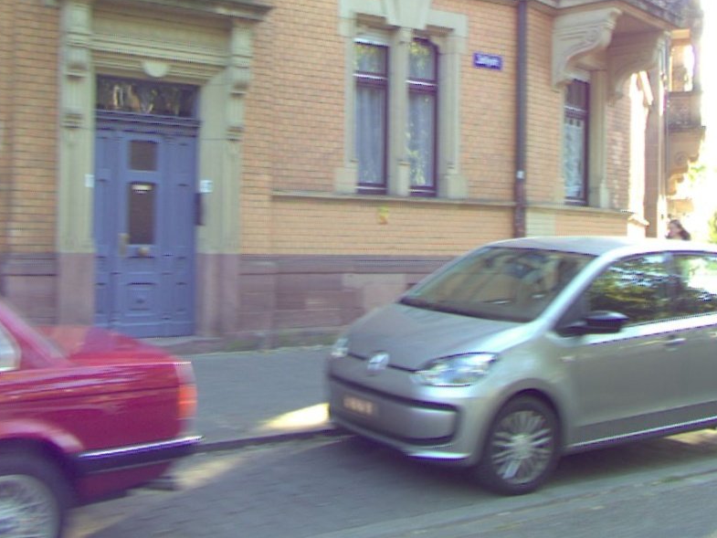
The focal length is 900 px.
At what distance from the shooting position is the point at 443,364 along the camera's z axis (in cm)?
554

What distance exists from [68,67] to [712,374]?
21.0 ft

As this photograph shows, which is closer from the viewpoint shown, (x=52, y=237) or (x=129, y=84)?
(x=52, y=237)

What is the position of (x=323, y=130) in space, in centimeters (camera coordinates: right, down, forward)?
(-44, -166, 1109)

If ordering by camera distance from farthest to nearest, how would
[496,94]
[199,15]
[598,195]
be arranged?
[598,195] → [496,94] → [199,15]

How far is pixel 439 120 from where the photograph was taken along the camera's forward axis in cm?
1229

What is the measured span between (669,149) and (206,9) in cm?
2128

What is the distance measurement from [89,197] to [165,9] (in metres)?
2.14

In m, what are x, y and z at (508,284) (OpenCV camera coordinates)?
(1.18, 0.11, 7.43)

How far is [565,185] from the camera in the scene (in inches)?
582

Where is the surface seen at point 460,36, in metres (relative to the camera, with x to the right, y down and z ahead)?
(1.37, -3.05, 12.38)

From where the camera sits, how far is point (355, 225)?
11447mm

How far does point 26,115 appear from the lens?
872cm

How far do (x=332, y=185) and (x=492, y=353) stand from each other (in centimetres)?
606

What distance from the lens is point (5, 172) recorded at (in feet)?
28.8

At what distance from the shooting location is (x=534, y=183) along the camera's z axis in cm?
1329

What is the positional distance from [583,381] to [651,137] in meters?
19.2

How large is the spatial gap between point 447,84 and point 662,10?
410cm

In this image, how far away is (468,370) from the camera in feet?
18.6

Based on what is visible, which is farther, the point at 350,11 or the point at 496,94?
the point at 496,94

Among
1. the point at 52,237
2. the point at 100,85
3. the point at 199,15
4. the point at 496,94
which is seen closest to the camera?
the point at 52,237

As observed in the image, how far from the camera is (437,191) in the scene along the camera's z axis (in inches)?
484

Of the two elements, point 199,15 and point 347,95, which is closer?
point 199,15
